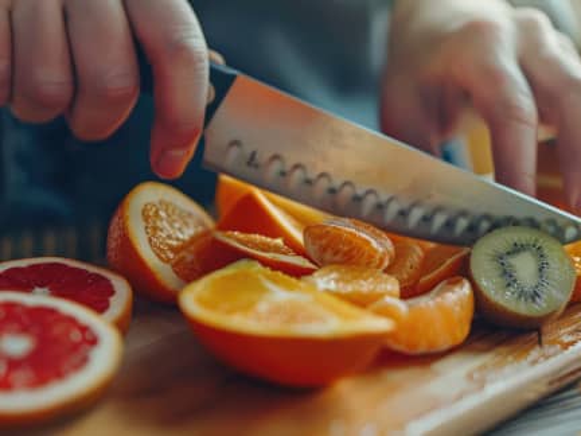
The span of the kiwi slice at pixel [521, 276] from edge to edge is 0.05 metres.
The knife at pixel [354, 168] lies at roughly 0.56 metres from the camera.
The distance between the camera and the kiwi slice at pixel [521, 276] comes out to 0.52 metres.
